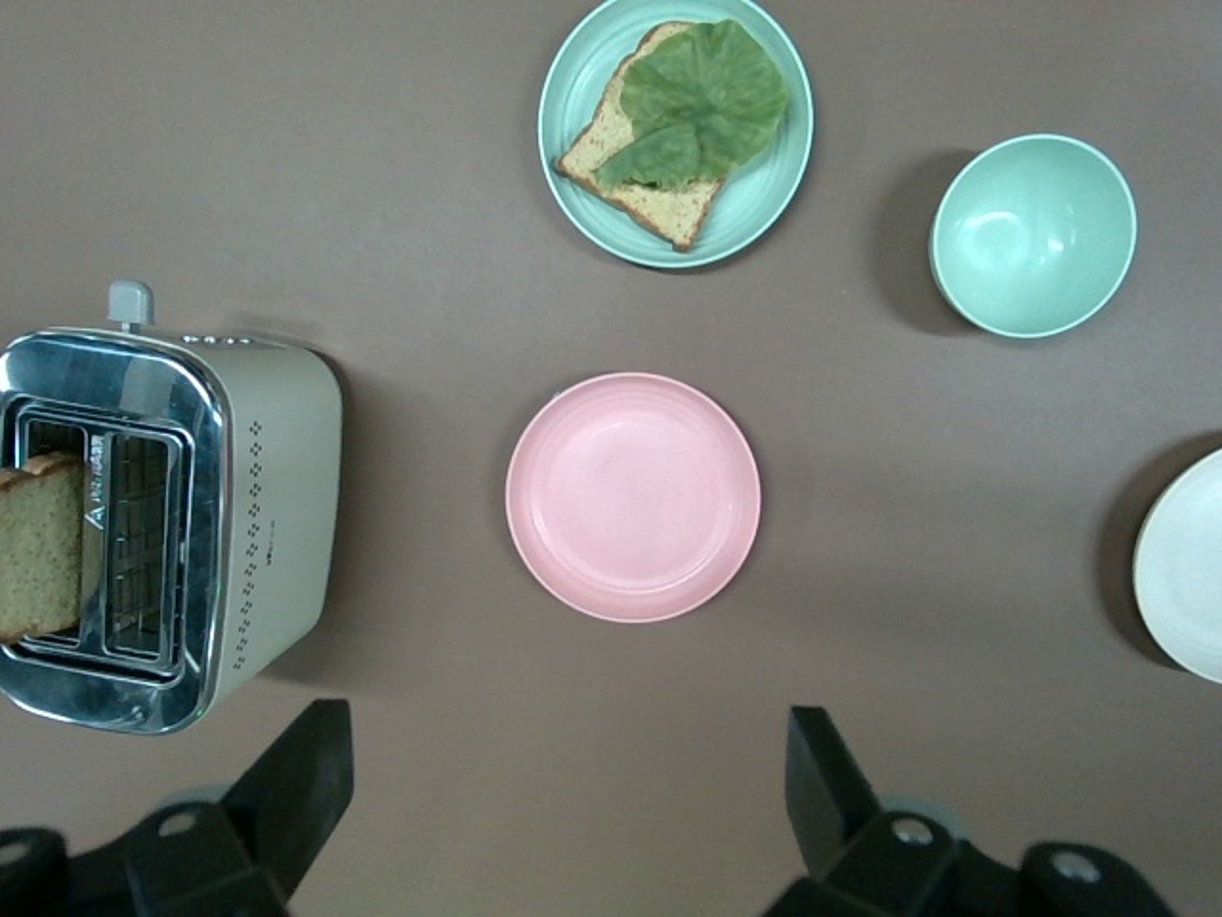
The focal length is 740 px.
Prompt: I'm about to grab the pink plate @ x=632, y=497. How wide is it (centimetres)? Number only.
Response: 20.0

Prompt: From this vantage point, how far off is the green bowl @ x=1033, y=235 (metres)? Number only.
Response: 0.537

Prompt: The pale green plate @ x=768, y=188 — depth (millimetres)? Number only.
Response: 548

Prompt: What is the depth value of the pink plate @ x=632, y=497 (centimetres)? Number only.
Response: 59.7

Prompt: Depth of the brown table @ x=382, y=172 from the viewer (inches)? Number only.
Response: 22.5

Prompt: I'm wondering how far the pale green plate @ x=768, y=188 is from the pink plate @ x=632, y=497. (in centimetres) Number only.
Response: 25.7

